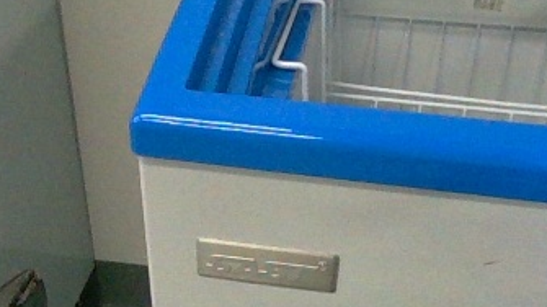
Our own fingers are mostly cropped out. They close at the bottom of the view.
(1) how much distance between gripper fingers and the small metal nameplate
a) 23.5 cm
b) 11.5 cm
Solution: a
